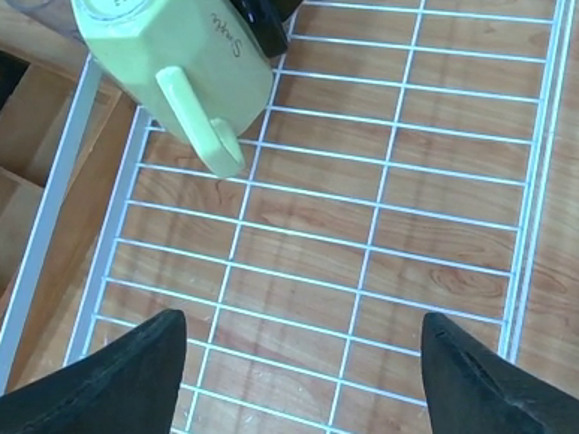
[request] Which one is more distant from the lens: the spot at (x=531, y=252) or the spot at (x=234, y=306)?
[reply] the spot at (x=234, y=306)
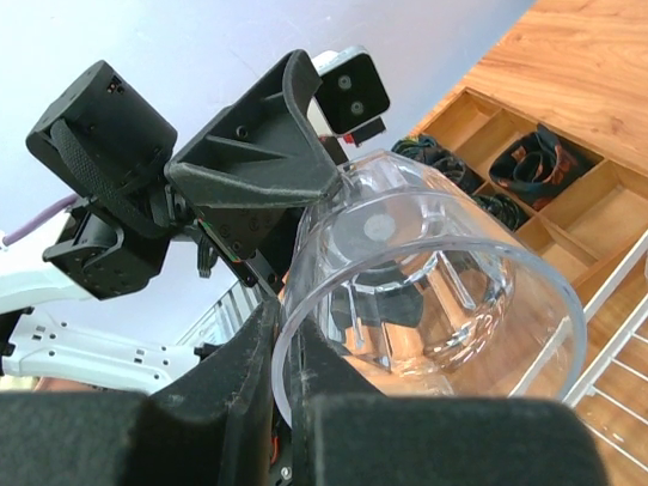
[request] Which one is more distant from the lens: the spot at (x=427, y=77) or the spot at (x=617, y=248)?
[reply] the spot at (x=427, y=77)
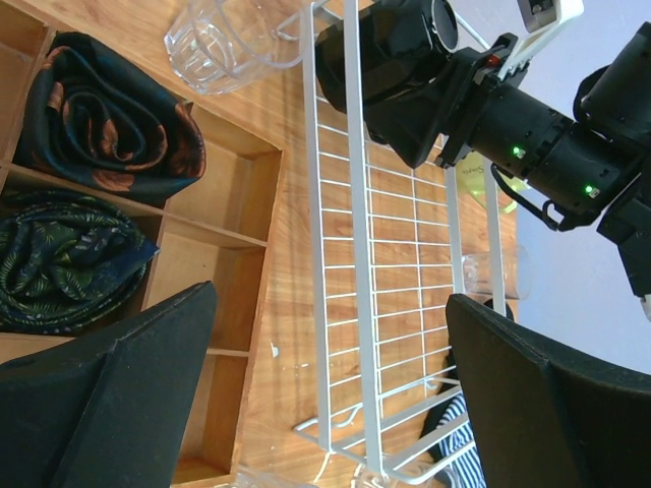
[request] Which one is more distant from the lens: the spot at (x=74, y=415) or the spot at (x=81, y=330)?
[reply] the spot at (x=81, y=330)
